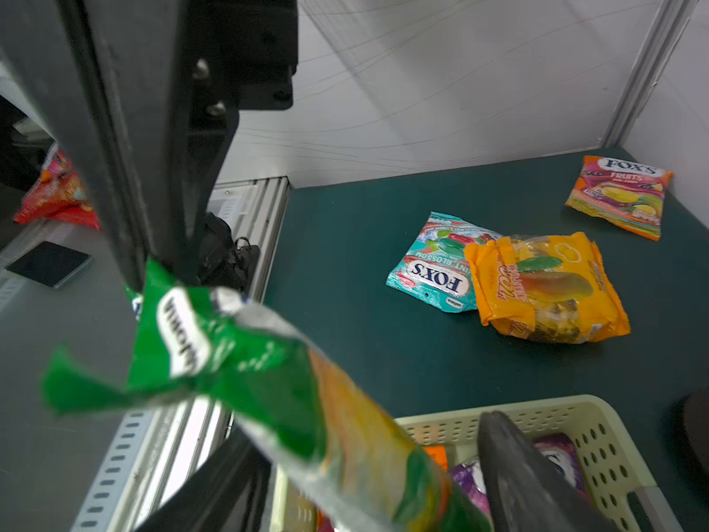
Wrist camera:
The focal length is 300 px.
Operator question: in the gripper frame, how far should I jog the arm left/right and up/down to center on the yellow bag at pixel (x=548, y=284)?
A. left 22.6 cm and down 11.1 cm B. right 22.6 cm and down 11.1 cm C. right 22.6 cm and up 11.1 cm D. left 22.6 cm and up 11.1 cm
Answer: B.
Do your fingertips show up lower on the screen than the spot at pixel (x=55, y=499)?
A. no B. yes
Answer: A.
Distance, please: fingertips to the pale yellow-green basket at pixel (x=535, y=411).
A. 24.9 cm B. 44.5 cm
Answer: A.
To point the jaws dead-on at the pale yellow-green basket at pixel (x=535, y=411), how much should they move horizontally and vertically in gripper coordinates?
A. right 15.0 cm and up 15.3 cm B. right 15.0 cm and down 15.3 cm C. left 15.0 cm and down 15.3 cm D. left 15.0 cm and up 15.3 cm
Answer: B.
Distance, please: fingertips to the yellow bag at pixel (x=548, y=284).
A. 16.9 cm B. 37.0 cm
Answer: B.
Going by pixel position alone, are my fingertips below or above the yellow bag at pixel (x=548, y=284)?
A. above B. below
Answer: B.
